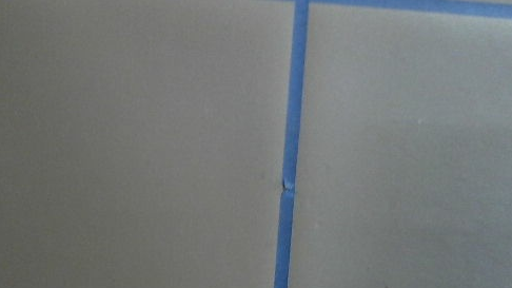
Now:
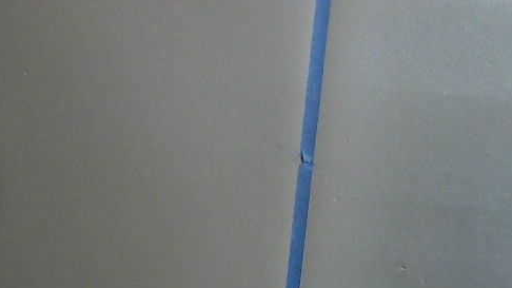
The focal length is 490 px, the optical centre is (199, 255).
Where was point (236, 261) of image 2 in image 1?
[224, 285]
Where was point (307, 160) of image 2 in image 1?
[288, 188]
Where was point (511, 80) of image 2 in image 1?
[483, 107]
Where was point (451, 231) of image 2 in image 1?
[430, 252]
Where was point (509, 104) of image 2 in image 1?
[482, 130]
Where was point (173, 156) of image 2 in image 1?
[161, 187]
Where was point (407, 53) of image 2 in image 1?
[381, 84]
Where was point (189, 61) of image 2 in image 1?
[174, 97]
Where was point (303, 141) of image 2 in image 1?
[285, 170]
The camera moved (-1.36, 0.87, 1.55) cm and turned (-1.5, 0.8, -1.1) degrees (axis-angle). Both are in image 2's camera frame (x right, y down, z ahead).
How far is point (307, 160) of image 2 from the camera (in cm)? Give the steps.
In image 1: (288, 188)
Lens distortion: small
With the camera's turn undone = (288, 188) rotated by (1.5, -0.8, 1.1) degrees = (283, 177)
Parallax in x = 283 − 307 = -24 px
Pixels from centre = 283 − 199 = 84 px
Depth = (focal length × move right − pixels from centre × move ahead) / parallax = (490 × (-1.36) − 84 × 1.55) / (-24) = (-666.4 − 130.2) / (-24) = -796.6 / (-24) = 33.2 cm
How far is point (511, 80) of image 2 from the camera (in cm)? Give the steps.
In image 1: (483, 107)
Lens distortion: small
With the camera's turn undone = (483, 107) rotated by (1.5, -0.8, 1.1) degrees = (479, 100)
Parallax in x = 479 − 511 = -32 px
Pixels from centre = 479 − 199 = 280 px
Depth = (focal length × move right − pixels from centre × move ahead) / parallax = (490 × (-1.36) − 280 × 1.55) / (-32) = (-666.4 − 434) / (-32) = -1100.4 / (-32) = 34.4 cm
